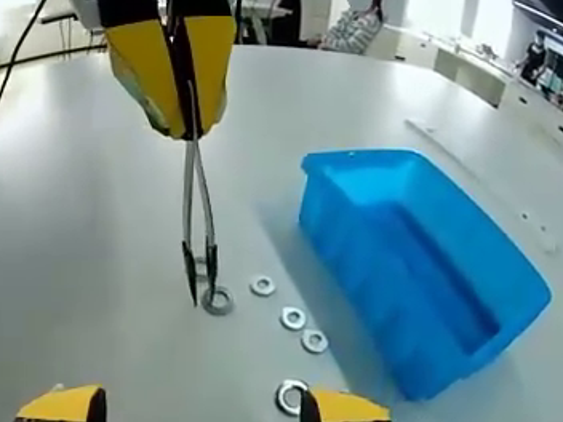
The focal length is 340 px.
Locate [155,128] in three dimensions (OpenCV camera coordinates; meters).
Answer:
(-0.044, -0.031, 0.114)

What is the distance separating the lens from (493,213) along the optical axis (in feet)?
1.10

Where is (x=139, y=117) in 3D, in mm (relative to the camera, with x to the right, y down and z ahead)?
(-159, -112, 358)

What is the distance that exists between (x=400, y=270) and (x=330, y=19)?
4.51m

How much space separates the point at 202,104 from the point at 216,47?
2.4 centimetres

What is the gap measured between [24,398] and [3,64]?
4.70 metres

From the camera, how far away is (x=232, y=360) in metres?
0.16

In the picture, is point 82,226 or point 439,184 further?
point 439,184

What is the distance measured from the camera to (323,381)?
0.16m

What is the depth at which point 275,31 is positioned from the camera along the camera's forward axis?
225.4 centimetres

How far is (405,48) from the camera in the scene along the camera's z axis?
3.04 metres

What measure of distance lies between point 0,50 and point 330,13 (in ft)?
13.61

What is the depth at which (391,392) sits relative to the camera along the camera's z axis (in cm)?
15.7

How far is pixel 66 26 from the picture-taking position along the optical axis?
2.85 m

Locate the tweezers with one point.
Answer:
(210, 222)

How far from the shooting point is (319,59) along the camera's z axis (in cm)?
73.4

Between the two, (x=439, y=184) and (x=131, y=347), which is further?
(x=439, y=184)

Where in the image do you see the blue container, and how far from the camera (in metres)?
[423, 266], 0.237 metres
